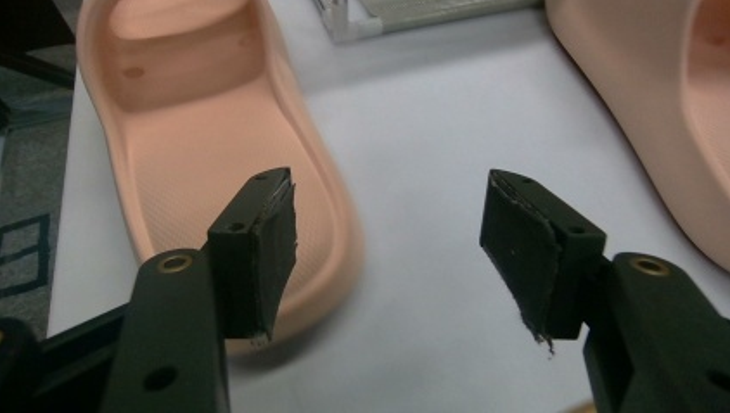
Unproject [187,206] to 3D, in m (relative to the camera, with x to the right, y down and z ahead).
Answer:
(-0.086, 0.000, 0.182)

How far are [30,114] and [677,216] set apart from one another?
149.0 centimetres

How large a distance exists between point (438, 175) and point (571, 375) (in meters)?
0.11

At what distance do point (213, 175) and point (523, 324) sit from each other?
162 mm

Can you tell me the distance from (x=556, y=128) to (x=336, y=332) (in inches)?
6.66

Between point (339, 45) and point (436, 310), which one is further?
point (339, 45)

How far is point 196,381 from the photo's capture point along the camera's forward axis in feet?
0.17

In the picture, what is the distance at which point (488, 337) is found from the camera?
0.15 metres

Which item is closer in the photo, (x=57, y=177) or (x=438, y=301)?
(x=438, y=301)

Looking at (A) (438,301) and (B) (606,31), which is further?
(B) (606,31)

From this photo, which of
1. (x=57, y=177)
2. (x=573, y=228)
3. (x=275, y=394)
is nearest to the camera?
(x=573, y=228)

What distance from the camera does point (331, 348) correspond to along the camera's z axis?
0.486 ft

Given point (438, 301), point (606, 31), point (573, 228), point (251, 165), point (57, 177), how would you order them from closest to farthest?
point (573, 228) < point (438, 301) < point (251, 165) < point (606, 31) < point (57, 177)

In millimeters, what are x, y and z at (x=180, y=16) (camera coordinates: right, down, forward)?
(-112, -116, 226)

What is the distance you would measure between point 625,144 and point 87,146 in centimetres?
29.9

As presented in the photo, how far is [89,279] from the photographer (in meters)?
0.16

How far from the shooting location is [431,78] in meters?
0.24

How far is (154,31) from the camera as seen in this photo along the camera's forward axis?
21.8 cm

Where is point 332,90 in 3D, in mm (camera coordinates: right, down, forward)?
(-19, -70, 228)

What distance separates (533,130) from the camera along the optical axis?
0.22m

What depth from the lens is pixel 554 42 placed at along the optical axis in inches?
10.36

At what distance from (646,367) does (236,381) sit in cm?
13.1

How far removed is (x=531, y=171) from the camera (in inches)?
7.85
